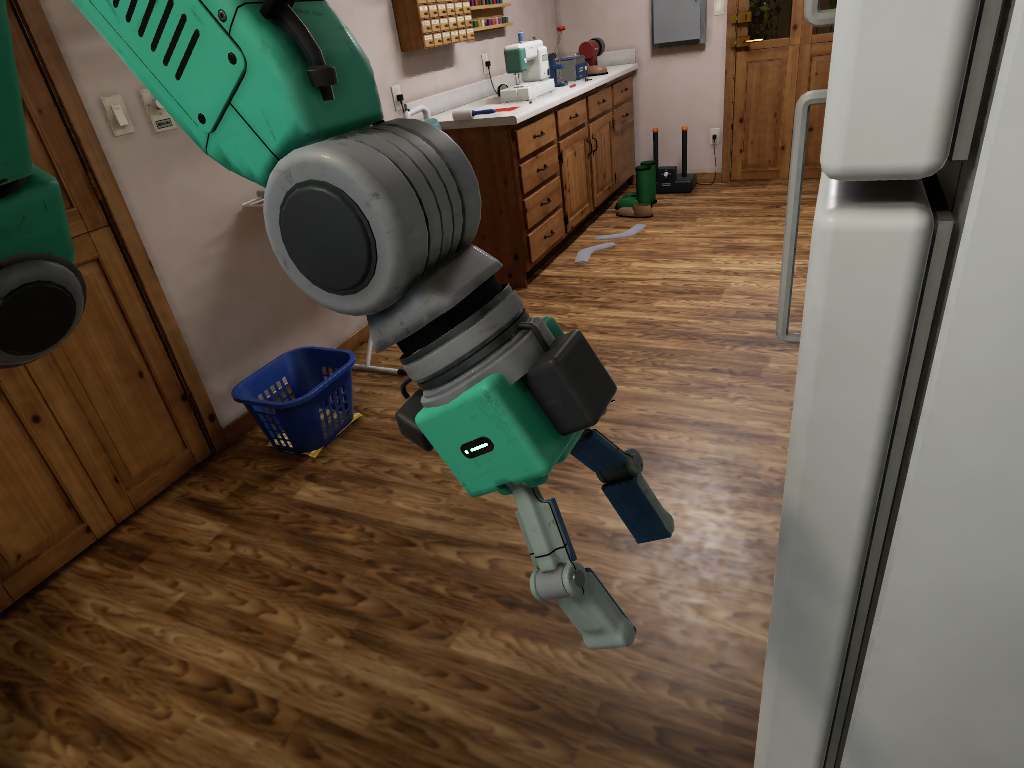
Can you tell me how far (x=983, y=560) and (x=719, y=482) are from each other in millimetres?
1646

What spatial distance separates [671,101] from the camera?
16.041 ft

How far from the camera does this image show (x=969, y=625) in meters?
0.41

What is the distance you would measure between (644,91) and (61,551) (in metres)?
4.74

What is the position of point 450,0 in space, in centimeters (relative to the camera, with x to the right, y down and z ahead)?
(-32.5, -202.8, 335.3)

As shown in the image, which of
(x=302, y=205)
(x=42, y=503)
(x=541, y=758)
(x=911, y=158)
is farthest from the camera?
(x=42, y=503)

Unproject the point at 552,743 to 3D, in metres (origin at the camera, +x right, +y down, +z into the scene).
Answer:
(0.085, 0.758, 1.336)

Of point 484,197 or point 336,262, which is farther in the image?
point 484,197

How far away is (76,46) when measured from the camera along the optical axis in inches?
74.12

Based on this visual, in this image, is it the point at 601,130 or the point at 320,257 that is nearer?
the point at 320,257

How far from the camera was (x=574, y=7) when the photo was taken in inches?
190.57

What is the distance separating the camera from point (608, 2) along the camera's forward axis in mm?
4728

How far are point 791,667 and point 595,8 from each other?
17.333 feet

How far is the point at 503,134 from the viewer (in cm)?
319.1

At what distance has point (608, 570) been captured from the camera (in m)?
1.73

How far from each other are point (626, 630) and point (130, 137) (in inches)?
93.17

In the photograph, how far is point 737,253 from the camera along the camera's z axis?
364.7 centimetres

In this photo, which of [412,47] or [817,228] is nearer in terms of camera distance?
[817,228]

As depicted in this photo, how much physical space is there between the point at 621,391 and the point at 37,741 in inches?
79.81

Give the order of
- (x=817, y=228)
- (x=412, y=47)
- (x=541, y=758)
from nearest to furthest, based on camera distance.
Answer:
(x=817, y=228) → (x=541, y=758) → (x=412, y=47)

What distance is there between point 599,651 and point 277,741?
29.81 inches

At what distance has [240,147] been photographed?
264 millimetres

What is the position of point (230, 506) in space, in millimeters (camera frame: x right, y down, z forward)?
(-972, 423, 2190)
